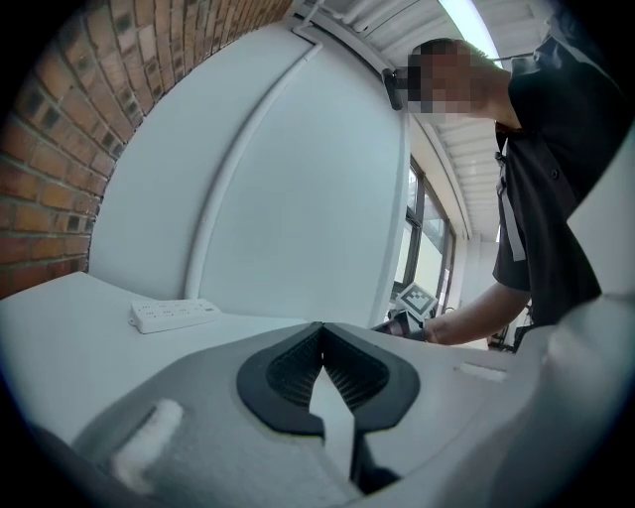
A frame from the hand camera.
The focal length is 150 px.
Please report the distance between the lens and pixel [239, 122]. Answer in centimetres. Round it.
about 39 centimetres

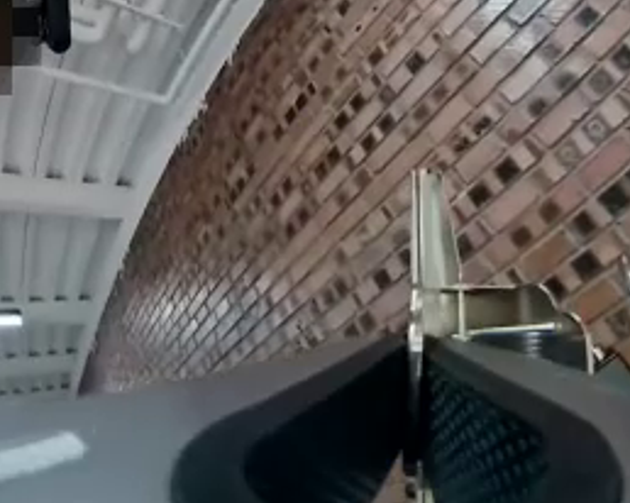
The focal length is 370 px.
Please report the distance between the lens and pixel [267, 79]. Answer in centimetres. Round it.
about 122 centimetres

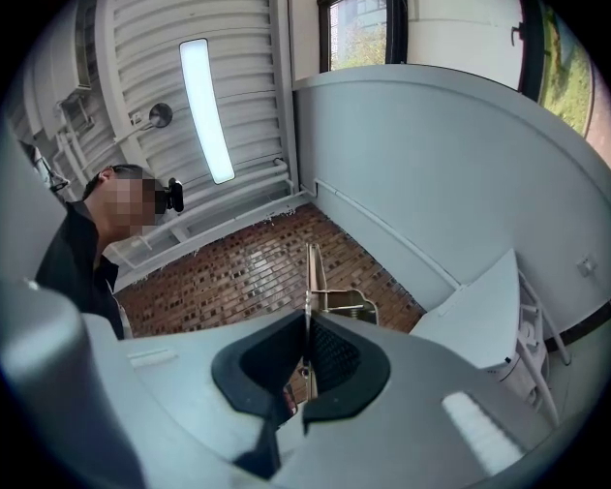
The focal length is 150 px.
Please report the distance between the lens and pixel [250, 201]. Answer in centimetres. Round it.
about 188 centimetres

